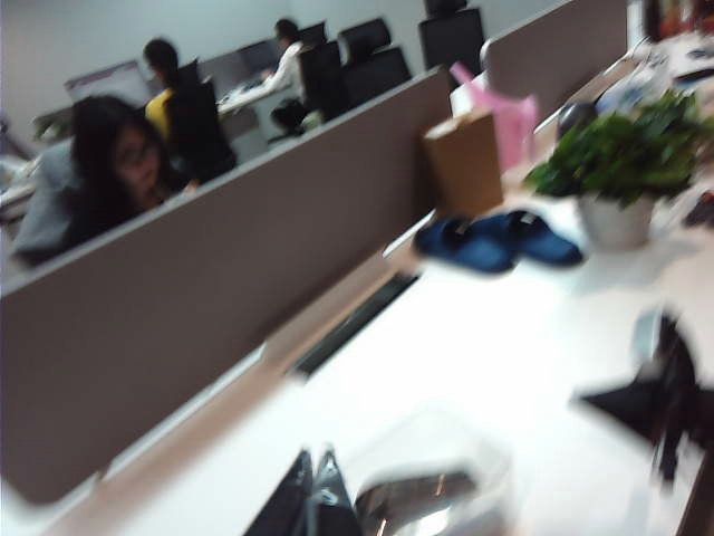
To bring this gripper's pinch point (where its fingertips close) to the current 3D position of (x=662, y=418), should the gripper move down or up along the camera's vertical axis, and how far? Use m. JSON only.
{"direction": "down", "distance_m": 0.047}

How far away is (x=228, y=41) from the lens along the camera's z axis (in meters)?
4.395

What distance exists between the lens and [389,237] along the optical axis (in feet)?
3.662

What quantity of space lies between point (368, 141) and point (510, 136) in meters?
0.523

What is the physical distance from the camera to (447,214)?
1237 mm

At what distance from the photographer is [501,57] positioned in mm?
1362

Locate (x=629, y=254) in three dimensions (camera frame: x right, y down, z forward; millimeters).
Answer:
(493, -30, 944)

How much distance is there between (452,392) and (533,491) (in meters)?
0.191

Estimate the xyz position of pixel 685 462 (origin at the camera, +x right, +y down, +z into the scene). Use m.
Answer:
(0.373, 0.224, 0.587)

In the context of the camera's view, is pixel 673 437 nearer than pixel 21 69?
Yes

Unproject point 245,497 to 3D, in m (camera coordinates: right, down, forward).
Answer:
(-0.160, 0.305, 0.682)

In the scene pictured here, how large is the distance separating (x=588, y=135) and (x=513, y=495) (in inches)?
23.99

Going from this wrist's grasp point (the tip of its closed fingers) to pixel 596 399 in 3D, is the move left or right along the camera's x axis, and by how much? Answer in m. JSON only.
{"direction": "right", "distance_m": 0.247}

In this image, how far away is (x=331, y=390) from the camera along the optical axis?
0.826 metres

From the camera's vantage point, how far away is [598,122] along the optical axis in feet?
2.851

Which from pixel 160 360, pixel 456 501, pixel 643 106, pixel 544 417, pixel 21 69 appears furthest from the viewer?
pixel 21 69

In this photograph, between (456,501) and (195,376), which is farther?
(195,376)

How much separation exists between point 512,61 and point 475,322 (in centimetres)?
87.2

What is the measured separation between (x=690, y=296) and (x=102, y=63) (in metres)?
4.229

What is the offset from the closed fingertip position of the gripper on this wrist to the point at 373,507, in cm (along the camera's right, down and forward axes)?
(2.8, 18.3, 35.5)

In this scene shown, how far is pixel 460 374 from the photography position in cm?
79.0

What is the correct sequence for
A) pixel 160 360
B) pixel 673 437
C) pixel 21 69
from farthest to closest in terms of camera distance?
1. pixel 21 69
2. pixel 160 360
3. pixel 673 437

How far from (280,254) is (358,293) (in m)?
0.214

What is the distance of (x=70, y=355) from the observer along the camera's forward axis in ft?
2.202

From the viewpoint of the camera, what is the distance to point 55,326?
647 millimetres

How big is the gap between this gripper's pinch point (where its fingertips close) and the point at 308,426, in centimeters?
57.7

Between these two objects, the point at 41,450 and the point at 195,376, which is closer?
the point at 41,450
